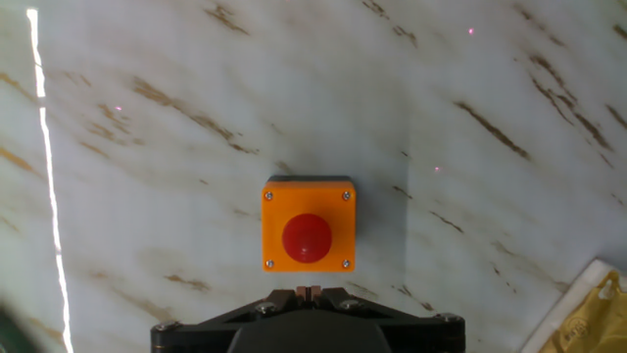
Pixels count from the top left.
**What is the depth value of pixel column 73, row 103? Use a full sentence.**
The camera is separated from pixel column 73, row 103 by 41.4 cm.

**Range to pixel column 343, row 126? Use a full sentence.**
The estimated depth of pixel column 343, row 126 from the camera is 41.7 cm.

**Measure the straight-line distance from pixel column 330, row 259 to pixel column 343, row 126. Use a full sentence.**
The distance of pixel column 330, row 259 from pixel column 343, row 126 is about 12.6 cm.

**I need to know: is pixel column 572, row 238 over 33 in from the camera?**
no

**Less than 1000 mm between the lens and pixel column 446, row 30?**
yes

